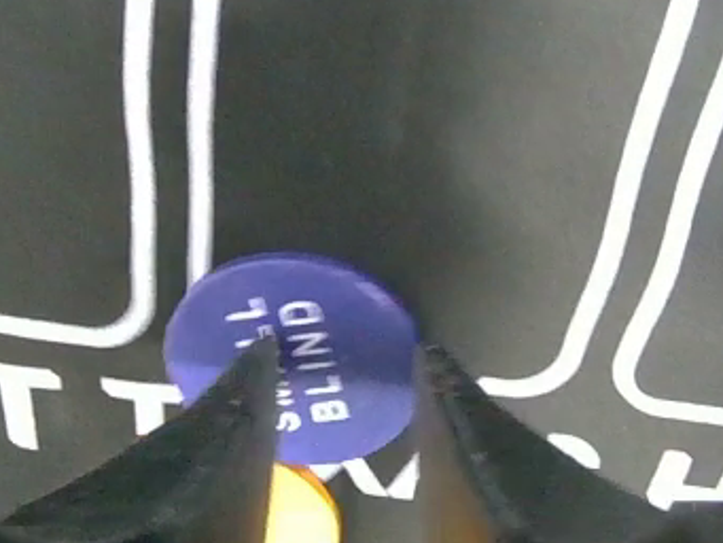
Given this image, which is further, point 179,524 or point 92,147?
point 92,147

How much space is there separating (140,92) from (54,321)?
51mm

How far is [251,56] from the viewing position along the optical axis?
12.6 centimetres

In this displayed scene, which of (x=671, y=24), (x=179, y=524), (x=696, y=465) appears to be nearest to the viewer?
(x=179, y=524)

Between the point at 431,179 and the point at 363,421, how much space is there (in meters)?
0.049

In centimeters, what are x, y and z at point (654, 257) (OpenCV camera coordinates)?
(4.9, -0.2, 14.1)

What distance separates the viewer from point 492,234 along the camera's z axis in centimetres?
14.1

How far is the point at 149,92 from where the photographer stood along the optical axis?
130mm

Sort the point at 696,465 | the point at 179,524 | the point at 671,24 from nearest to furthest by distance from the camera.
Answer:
1. the point at 179,524
2. the point at 671,24
3. the point at 696,465

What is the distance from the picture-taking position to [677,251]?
0.140m

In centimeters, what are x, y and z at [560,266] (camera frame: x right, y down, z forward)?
(3.4, -0.1, 14.3)

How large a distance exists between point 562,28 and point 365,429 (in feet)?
0.264

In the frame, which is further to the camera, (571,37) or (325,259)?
(325,259)

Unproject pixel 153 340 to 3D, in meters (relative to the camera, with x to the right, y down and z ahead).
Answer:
(-0.039, 0.013, 0.157)

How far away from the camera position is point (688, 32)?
4.74 inches

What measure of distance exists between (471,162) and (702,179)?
0.037 meters

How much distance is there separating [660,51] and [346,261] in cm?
6.1

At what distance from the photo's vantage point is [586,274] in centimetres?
14.4

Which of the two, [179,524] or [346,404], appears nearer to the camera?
[179,524]

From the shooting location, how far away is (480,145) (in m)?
0.132

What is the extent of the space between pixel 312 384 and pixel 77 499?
7.7 centimetres

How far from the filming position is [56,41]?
0.127m

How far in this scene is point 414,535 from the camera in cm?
18.2
